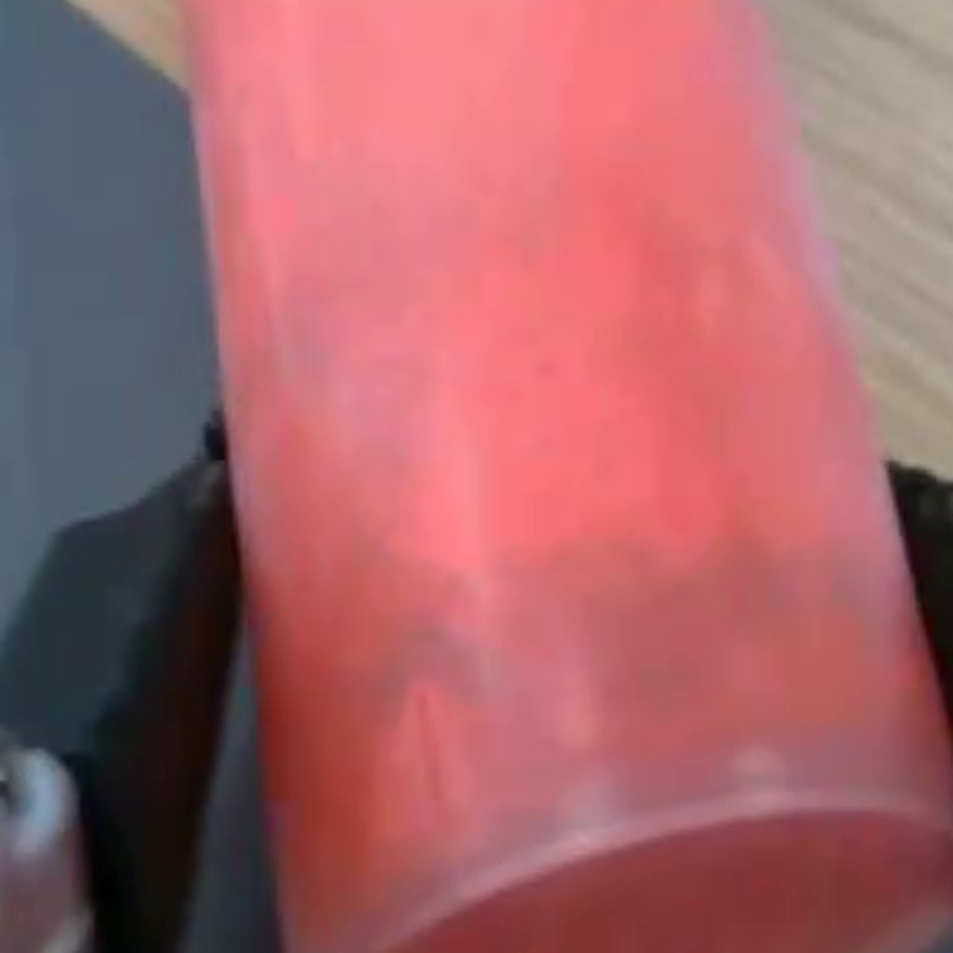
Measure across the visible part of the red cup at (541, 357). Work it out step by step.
Real size ≈ 6.3 cm
Opposite edges: (221, 400), (839, 318)
Apparent size = √((839 - 221)² + (400 - 318)²) = 623 px
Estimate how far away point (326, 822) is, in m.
0.099
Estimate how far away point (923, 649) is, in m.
0.109
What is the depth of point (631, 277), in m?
0.104
